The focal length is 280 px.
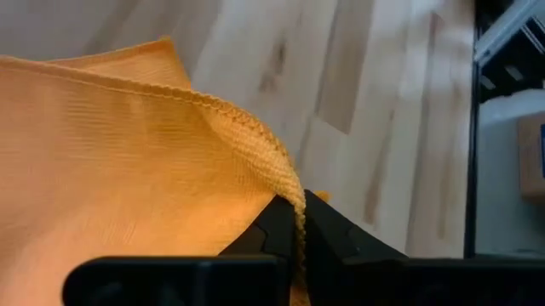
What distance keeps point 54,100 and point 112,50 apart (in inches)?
1.65

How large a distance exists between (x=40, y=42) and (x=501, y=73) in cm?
63.8

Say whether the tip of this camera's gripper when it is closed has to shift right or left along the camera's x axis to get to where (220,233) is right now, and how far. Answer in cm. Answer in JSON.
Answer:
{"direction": "left", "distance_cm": 3.9}

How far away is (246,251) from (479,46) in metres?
0.47

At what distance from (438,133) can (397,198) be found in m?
0.11

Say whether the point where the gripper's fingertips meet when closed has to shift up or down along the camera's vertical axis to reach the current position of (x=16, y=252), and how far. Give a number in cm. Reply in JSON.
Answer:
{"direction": "down", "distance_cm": 2.3}

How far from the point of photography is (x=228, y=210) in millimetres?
150

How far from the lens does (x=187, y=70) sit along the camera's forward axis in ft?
0.57

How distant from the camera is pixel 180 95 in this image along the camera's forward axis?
153 millimetres

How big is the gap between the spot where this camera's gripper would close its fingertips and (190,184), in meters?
0.07

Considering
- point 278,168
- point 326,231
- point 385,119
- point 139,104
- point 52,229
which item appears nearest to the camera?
point 326,231

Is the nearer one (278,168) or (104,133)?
(278,168)

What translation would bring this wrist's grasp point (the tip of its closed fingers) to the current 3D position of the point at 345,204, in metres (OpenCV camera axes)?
(0.047, 0.020, 0.111)

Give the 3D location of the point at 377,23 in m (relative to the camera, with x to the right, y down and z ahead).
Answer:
(0.106, -0.136, 0.281)

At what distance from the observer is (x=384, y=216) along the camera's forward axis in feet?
0.79

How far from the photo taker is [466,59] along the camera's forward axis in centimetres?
36.6

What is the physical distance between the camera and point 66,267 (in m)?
0.13

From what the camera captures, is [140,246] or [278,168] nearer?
[278,168]

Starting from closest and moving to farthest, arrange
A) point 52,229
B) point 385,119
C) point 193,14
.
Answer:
point 52,229
point 193,14
point 385,119

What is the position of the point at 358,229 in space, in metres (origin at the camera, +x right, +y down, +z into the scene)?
(0.022, 0.019, 0.071)

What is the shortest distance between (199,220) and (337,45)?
19.2cm

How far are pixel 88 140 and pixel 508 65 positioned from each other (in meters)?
0.62

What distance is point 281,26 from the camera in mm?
218

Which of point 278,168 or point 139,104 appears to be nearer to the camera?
point 278,168

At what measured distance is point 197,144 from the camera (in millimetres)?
153

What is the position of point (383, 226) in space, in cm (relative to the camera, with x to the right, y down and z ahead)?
(9.4, 6.2, 23.8)

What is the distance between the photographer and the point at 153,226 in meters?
0.14
